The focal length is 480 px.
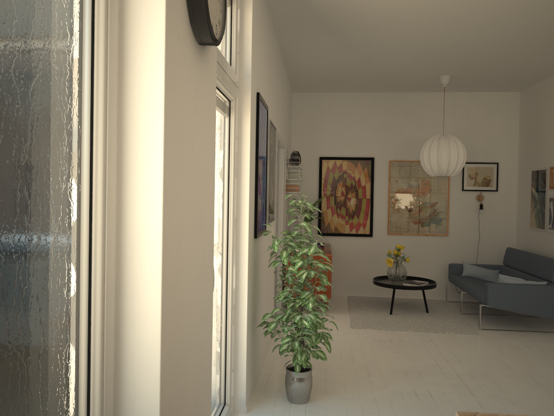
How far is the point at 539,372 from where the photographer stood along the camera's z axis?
3903 millimetres

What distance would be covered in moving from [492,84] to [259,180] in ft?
14.1

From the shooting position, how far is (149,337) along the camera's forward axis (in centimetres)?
141

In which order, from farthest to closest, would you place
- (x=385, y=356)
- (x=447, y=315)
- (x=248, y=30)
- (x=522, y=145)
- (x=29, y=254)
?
(x=522, y=145), (x=447, y=315), (x=385, y=356), (x=248, y=30), (x=29, y=254)

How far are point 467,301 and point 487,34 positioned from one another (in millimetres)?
3704

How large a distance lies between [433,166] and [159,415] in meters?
4.95

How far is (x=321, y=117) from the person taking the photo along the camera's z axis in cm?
691

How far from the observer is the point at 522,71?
557cm

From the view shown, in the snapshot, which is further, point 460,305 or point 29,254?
point 460,305

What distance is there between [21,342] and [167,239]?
51 cm

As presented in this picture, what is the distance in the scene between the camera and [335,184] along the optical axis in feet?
22.6

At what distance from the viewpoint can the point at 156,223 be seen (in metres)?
1.41

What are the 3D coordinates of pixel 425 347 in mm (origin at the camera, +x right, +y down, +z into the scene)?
(1399, 1345, 4519)

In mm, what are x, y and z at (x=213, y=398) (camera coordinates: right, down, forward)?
(-353, 1079, 2666)

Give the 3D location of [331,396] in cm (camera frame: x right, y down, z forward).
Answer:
(38, 135, 337)

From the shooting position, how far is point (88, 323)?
4.36 ft

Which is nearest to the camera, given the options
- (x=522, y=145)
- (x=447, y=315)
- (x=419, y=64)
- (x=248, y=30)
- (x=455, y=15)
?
(x=248, y=30)

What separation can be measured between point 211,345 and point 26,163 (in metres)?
1.26

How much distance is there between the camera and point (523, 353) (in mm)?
4381

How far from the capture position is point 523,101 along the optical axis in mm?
6523

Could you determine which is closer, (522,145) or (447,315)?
(447,315)

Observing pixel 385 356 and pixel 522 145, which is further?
pixel 522 145

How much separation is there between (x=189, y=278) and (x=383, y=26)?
3329mm
